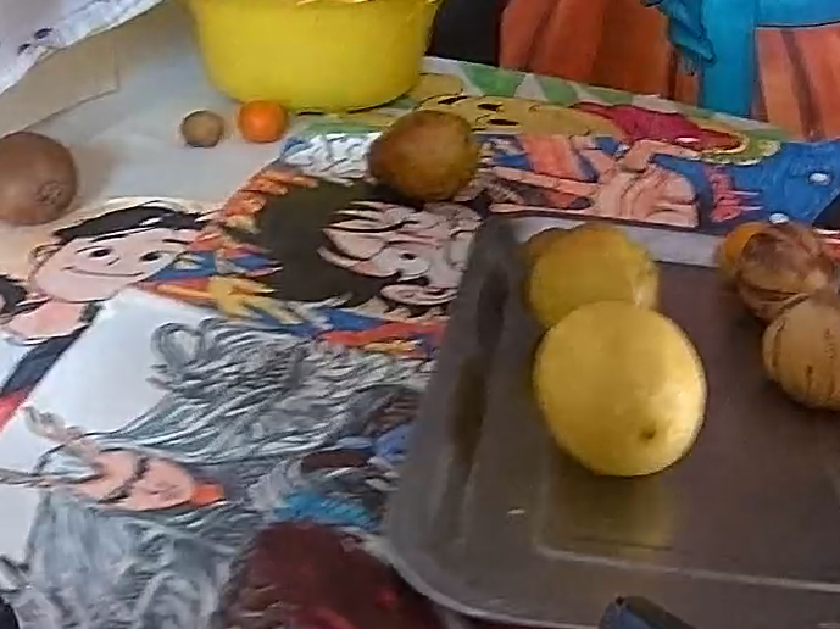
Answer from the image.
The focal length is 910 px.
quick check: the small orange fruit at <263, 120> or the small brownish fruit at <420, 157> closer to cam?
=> Looks like the small brownish fruit.
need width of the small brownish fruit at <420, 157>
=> About 5.8 cm, judging by the image.
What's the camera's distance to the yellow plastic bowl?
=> Estimated at 61.4 cm.
